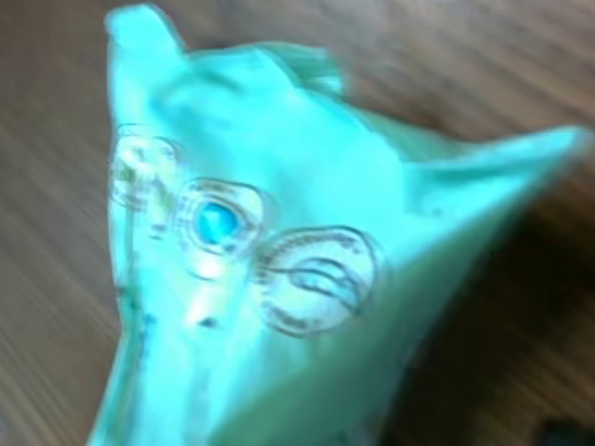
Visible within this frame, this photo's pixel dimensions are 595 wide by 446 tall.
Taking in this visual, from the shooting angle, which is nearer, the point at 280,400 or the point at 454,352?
the point at 280,400

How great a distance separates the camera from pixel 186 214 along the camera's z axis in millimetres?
77

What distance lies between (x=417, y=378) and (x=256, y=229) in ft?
0.185

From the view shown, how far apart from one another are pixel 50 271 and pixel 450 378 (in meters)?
0.110

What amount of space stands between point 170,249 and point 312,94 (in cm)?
2.7

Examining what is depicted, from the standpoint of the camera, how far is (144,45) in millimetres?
96

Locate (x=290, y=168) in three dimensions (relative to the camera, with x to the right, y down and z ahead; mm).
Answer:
(-1, -7, 72)

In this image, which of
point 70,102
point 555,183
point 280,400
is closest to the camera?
point 280,400

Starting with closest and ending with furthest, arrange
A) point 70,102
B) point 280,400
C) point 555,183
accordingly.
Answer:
point 280,400, point 555,183, point 70,102

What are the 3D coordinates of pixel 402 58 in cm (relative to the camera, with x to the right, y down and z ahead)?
(1.8, -2.8, 10.4)

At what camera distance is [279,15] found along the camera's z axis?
0.374 ft

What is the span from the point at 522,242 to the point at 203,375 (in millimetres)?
56

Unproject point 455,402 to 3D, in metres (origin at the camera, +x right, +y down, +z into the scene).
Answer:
(0.028, 0.032, 0.108)

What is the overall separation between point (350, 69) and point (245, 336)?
0.059m

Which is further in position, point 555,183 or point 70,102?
point 70,102

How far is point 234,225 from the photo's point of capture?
0.235 feet

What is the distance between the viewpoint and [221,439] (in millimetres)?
73

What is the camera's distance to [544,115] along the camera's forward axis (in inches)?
3.72

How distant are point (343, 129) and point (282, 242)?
0.053 feet

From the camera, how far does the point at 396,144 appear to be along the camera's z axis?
0.072 metres

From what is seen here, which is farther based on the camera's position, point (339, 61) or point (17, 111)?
point (17, 111)

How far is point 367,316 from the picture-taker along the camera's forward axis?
0.069 m

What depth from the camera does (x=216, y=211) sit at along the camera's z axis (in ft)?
0.243
